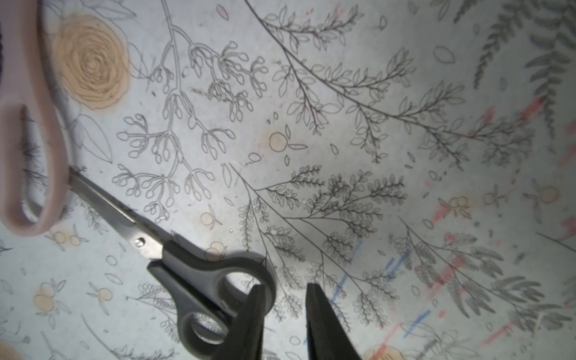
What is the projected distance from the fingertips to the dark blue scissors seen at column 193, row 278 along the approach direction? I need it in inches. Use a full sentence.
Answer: Measured along the approach axis, the fingertips are short of the dark blue scissors seen at column 193, row 278 by 0.5 inches.
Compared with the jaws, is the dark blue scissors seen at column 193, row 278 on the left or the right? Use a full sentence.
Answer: The dark blue scissors seen at column 193, row 278 is positioned to the gripper's left.
